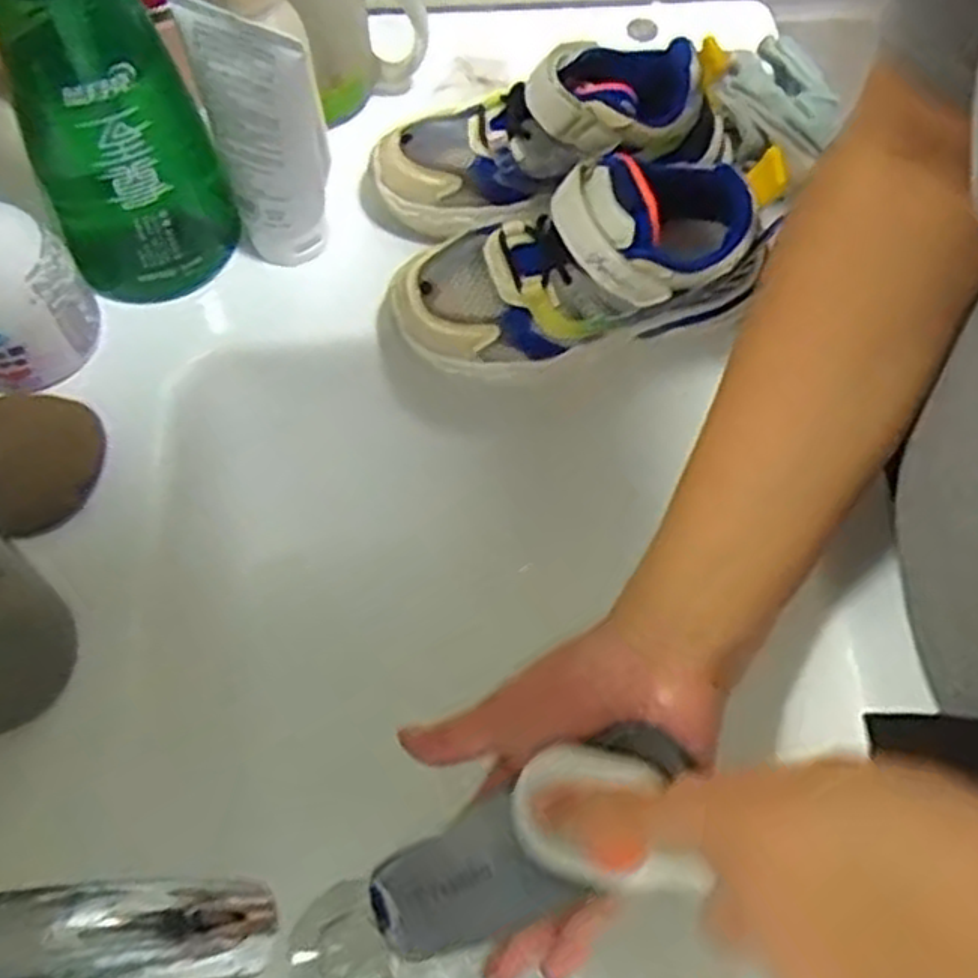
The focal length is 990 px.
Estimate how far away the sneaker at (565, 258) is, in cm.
46.0
